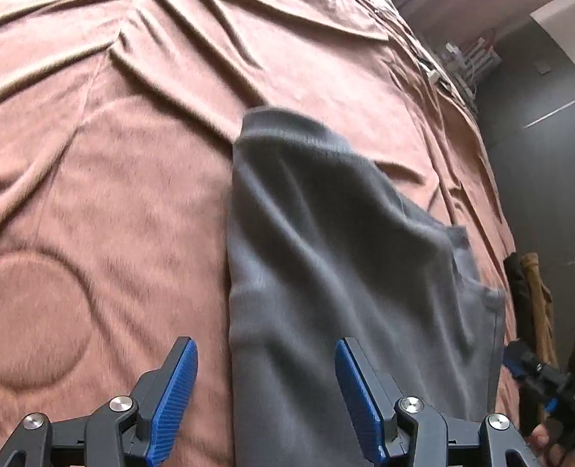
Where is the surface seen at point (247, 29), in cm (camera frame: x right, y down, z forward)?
(-3.2, -18.5, 23.8)

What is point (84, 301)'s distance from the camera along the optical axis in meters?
0.100

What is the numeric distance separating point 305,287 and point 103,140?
121 mm

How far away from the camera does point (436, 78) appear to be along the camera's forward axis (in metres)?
0.487

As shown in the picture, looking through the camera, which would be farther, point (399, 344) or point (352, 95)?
point (352, 95)

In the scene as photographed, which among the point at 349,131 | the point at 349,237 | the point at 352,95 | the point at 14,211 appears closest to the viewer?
the point at 14,211

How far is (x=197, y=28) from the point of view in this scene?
0.630 feet

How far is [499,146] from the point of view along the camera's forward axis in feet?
4.145

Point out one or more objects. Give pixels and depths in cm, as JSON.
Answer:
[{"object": "folded grey cotton garment", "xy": [337, 265], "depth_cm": 16.3}, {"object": "wrinkled brown bedspread", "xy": [57, 137], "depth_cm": 11.2}]

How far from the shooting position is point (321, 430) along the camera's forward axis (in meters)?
0.125

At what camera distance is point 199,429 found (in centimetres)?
10.6

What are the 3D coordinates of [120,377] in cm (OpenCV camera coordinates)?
(-6.2, 5.3, 9.6)

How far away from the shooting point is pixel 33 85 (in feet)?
0.360

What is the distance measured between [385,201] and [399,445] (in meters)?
0.140

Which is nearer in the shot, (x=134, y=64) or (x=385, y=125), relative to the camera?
(x=134, y=64)

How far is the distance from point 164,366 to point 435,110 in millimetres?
528

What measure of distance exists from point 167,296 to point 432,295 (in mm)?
176

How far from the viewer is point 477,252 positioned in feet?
1.225
